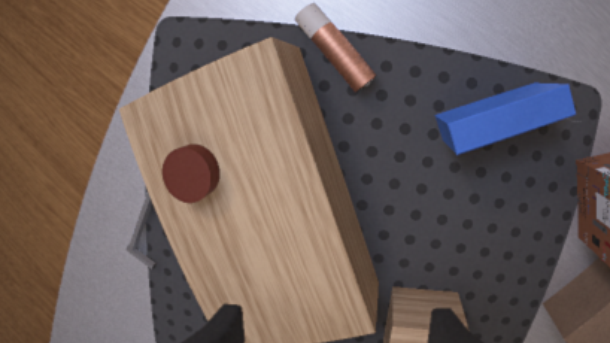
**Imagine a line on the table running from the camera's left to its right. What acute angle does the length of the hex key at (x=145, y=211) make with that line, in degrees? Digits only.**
60

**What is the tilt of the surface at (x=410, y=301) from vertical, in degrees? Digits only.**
0

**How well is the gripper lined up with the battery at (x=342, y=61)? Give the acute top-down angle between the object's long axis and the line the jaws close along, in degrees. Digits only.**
50

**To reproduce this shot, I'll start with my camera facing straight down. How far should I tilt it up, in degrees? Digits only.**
18

